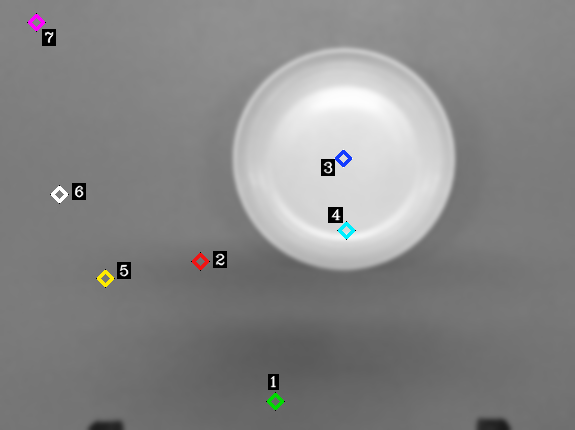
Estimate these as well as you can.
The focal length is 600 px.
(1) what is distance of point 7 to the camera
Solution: around 21.9 inches
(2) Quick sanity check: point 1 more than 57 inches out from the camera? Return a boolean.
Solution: false
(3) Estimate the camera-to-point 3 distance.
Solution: around 21.6 inches
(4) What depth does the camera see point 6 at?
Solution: around 22.8 inches
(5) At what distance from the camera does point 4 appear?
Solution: around 21.9 inches
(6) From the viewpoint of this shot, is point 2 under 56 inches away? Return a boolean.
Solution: true
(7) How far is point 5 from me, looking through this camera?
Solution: around 23.2 inches
